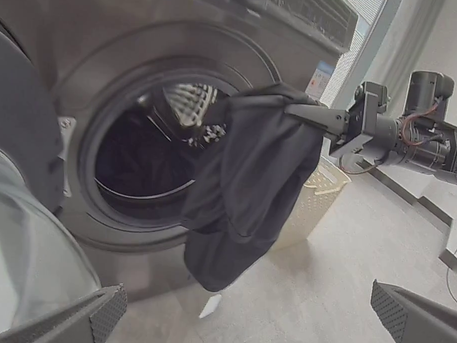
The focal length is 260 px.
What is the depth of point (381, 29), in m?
1.814
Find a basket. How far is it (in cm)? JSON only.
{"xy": [318, 195], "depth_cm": 92.5}
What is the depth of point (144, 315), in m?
0.598
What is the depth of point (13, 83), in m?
0.147
